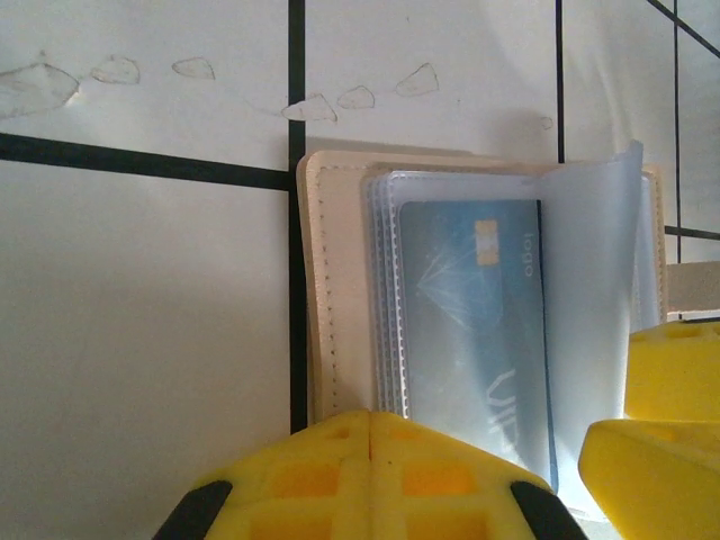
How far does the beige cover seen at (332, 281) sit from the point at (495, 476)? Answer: About 46 millimeters.
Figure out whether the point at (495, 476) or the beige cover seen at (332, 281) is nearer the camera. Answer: The point at (495, 476) is in front.
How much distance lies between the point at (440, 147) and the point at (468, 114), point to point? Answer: About 16 millimeters apart.
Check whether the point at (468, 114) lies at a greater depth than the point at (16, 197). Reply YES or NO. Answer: YES
